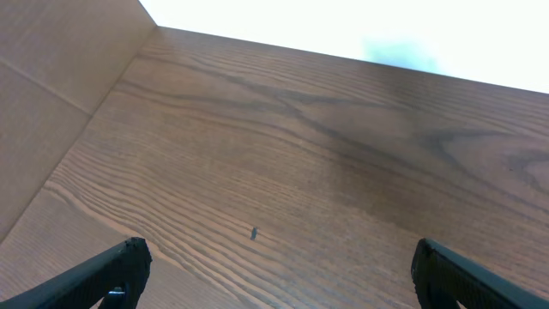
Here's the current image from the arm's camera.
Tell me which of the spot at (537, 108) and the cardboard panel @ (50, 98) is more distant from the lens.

The cardboard panel @ (50, 98)

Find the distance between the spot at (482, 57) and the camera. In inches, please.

12.6 inches

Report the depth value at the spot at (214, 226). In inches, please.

13.8 inches

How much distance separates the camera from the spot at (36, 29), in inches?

14.8 inches

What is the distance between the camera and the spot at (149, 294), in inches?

13.1 inches

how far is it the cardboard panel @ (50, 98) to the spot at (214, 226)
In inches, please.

12.7 inches

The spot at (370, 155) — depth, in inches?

13.5 inches

